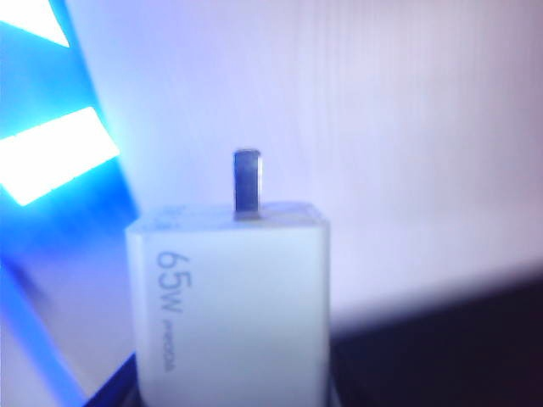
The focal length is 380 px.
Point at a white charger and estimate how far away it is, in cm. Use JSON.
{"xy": [231, 306], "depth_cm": 7.7}
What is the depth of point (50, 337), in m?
0.25
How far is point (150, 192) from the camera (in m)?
0.22
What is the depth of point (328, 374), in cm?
8.6
